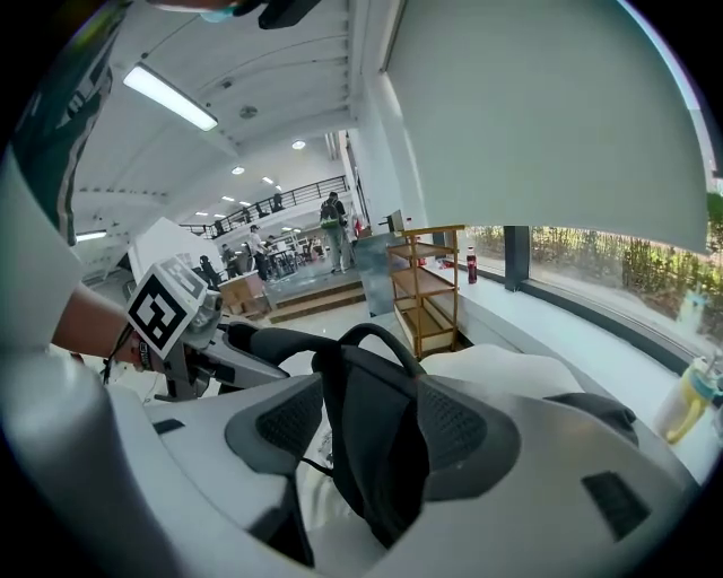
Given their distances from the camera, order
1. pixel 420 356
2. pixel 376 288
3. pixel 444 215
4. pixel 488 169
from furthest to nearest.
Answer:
pixel 376 288
pixel 444 215
pixel 420 356
pixel 488 169

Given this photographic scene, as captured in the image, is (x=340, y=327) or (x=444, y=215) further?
(x=340, y=327)

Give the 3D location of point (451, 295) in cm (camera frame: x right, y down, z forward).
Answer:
(64.2, 3.7, 120.0)

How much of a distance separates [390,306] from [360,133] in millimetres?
2884

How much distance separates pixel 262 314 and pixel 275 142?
319.3 cm

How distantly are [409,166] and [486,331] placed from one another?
5.629 feet

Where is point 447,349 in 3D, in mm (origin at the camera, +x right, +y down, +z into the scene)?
(604, 435, 1145)

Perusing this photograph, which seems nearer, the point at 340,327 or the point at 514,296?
the point at 514,296

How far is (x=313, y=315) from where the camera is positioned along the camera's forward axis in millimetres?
2568

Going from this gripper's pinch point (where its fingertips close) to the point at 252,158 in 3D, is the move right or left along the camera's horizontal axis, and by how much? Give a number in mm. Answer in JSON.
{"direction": "left", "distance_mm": 2064}

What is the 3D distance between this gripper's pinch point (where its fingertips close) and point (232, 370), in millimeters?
127

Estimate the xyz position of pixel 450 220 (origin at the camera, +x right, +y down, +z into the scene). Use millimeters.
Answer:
(714, -589, 1298)

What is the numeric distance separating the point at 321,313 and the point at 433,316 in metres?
1.690

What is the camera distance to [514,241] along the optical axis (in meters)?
0.750

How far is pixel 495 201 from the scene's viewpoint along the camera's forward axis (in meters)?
0.769

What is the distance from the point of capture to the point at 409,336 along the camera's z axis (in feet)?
4.147

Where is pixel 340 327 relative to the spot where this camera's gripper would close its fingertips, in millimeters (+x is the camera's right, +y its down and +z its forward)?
(-301, 411, 1941)

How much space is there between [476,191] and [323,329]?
2.084 metres

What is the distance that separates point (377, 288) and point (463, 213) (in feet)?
3.796

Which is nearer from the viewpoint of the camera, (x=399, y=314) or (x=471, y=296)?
(x=471, y=296)

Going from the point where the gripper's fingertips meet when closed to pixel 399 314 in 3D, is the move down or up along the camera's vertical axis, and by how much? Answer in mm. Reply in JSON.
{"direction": "down", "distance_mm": 169}

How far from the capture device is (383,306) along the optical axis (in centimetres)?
201.0

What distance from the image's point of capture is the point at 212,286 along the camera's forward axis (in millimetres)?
3096

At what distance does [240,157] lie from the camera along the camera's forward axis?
221.6 centimetres

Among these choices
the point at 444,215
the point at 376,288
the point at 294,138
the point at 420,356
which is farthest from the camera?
the point at 294,138

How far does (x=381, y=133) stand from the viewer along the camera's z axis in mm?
1507

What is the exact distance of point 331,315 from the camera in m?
2.435
